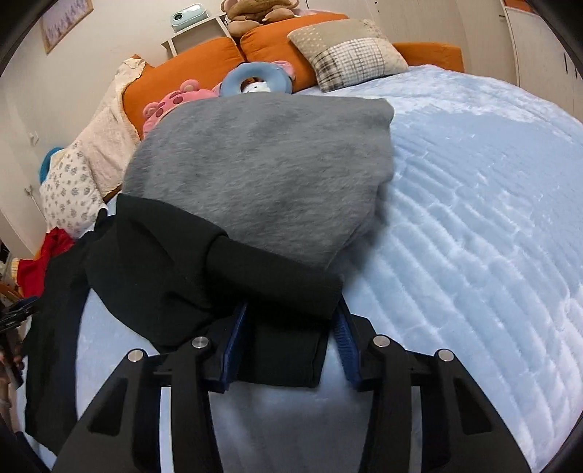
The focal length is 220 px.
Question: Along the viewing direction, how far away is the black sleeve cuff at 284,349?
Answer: ~0.102 m.

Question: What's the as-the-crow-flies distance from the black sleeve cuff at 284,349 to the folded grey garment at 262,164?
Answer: ~0.100 m.

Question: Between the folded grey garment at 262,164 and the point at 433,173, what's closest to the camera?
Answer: The folded grey garment at 262,164.

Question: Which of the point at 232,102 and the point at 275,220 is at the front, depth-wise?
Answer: The point at 275,220.

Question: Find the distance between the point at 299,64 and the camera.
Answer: ~0.738 m.

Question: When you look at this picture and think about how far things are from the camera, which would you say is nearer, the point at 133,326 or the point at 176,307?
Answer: The point at 176,307.

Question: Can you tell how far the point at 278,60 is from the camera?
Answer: ~0.728 m.

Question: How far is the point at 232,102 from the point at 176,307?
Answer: ~0.165 m.

